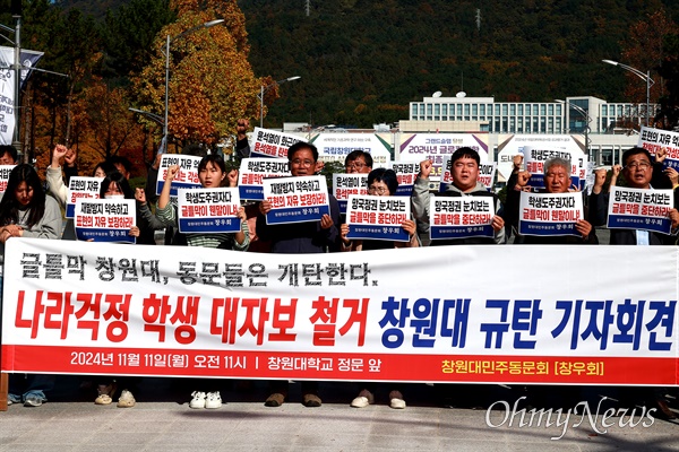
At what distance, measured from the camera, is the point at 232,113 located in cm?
5772

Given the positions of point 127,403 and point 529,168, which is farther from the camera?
point 529,168

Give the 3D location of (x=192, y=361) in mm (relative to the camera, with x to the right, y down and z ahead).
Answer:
(-1068, 986, 8203)

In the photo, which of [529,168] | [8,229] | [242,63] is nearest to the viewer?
[8,229]

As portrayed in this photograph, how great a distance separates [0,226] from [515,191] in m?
4.18

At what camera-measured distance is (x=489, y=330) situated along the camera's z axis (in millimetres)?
8070

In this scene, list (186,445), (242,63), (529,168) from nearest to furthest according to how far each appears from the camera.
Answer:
(186,445), (529,168), (242,63)

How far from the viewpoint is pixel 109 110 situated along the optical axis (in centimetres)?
7088

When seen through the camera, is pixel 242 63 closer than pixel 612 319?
No

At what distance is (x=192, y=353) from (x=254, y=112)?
5805 cm

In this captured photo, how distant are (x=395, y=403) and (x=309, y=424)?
31.2 inches

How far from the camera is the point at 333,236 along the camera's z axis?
28.6 feet

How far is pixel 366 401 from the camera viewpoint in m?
8.31

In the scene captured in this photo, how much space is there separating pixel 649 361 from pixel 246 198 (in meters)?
4.96

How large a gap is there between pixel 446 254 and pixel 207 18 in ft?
174

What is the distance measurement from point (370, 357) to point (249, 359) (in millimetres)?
883

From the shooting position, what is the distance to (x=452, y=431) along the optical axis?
7.62m

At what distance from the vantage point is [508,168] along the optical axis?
69.3 meters

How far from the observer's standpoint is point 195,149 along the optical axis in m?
11.9

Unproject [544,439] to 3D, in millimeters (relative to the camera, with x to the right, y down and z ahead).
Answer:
(1356, 1409, 7430)

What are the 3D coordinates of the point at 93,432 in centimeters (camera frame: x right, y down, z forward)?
(-165, 139, 756)

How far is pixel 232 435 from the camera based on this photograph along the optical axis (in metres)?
7.42

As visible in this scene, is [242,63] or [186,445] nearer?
[186,445]
